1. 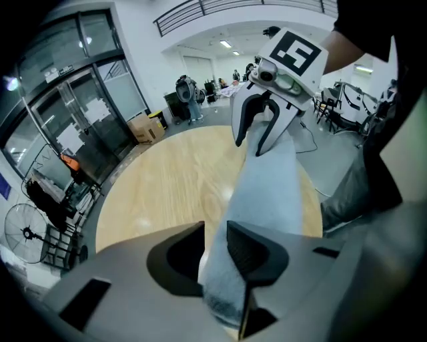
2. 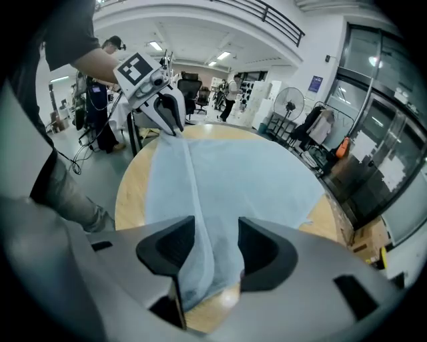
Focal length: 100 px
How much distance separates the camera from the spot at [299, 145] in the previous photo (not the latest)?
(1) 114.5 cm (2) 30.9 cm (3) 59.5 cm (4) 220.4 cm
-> 1
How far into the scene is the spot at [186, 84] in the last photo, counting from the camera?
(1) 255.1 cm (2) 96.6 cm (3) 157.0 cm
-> 3
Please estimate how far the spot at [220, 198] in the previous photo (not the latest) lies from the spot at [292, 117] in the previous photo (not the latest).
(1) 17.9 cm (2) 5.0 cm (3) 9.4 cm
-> 1
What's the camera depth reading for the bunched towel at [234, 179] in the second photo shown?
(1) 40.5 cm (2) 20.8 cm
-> 2
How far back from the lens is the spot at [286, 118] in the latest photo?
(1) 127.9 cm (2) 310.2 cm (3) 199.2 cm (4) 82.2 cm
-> 3
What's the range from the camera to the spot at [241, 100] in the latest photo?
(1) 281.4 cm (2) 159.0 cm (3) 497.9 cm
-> 3
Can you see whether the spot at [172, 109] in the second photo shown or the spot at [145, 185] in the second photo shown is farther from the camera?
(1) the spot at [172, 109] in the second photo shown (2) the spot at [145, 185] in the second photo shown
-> 1
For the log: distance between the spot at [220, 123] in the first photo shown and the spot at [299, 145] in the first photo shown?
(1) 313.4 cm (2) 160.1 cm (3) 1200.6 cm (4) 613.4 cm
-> 2
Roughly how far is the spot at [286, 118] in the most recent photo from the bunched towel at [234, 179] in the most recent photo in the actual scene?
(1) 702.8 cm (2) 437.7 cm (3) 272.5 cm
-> 3
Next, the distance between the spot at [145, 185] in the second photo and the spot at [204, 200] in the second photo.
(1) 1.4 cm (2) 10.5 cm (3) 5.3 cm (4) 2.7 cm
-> 2
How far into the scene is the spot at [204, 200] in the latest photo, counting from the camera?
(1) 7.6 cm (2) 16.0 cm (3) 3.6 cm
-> 2
